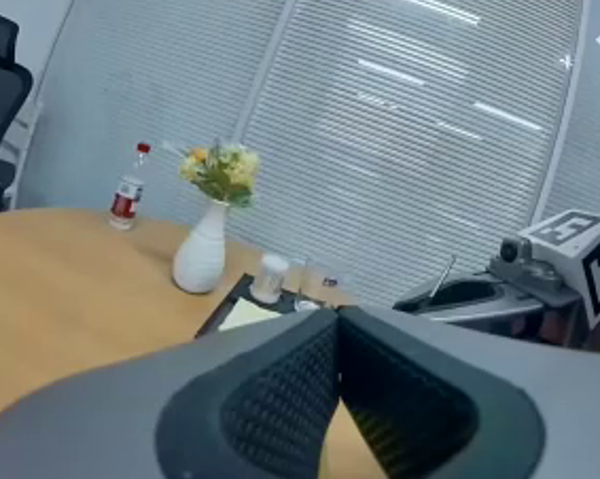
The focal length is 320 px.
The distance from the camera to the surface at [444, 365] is 7.7cm.
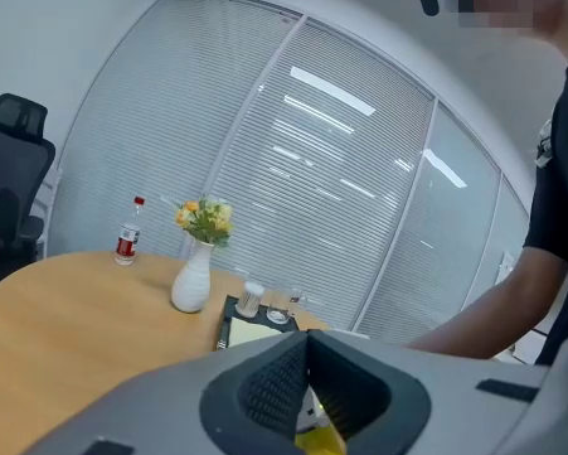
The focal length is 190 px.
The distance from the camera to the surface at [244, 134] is 93.5cm.
